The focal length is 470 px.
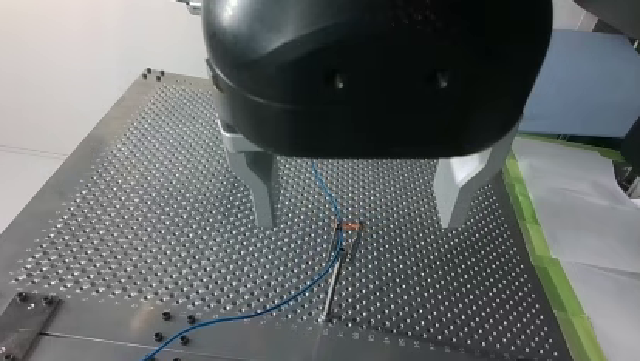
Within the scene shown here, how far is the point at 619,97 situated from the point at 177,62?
1.31 m

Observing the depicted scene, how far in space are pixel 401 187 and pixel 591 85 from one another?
75.4 centimetres

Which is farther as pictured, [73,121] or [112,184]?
[73,121]

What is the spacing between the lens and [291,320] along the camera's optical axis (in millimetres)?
600

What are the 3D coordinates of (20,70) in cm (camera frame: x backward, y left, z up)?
(-163.5, 102.6, 37.9)

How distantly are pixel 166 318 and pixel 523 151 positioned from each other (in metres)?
0.85

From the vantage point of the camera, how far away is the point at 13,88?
1682 mm

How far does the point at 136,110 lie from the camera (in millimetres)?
955

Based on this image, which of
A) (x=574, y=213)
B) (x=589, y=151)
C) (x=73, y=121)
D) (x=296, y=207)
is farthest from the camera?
(x=73, y=121)

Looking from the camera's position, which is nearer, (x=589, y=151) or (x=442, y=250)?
(x=442, y=250)

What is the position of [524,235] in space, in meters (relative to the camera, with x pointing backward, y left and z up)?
(-0.818, -0.358, -0.096)

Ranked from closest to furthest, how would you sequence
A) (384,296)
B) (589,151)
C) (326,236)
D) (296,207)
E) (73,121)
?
(384,296) → (326,236) → (296,207) → (589,151) → (73,121)

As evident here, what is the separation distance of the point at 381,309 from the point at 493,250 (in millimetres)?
252

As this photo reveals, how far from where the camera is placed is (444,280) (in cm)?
69.9

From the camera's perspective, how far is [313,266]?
0.68m

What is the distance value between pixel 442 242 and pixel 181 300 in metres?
0.42

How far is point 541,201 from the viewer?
3.002 ft

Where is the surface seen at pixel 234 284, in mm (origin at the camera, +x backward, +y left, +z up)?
(-633, 116, -141)

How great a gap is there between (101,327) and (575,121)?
113.8 centimetres

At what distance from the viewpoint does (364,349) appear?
1.901ft

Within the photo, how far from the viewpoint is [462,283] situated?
69.9 cm

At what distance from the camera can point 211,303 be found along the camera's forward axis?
60.2 cm

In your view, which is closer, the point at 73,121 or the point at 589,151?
the point at 589,151
